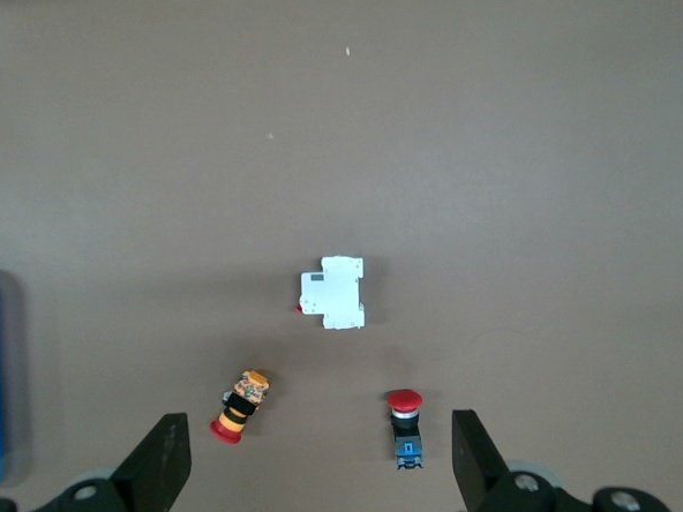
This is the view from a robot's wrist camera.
### Find the distance between the orange switch at x=240, y=404 and the spot at x=564, y=315. [cm] Reply in plain English.
The estimated distance from the spot at x=564, y=315 to the orange switch at x=240, y=404 is 38 centimetres.

### What's the camera's distance to the white breaker at x=335, y=293? [cm] Reply in plain English.
The white breaker at x=335, y=293 appears at a camera distance of 48 centimetres.

### Does the spot at x=306, y=404 sit beyond the 100 centimetres mark from the camera? Reply YES or NO.
NO

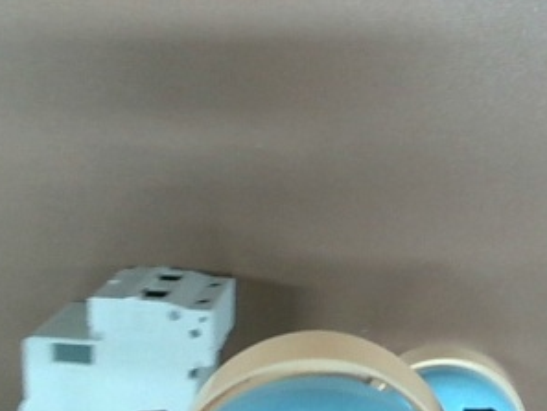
### Find the distance between the spot at x=500, y=23 and the spot at x=19, y=402. [cm] Reply in plain English.
The estimated distance from the spot at x=19, y=402 to the spot at x=500, y=23 is 24 centimetres.

### What's the camera's distance to the spot at x=500, y=83? [cm] Reply in plain English.
The spot at x=500, y=83 appears at a camera distance of 25 centimetres.

### Does the spot at x=393, y=126 sit beyond the 60 centimetres mark from the camera? Reply YES or NO.
NO

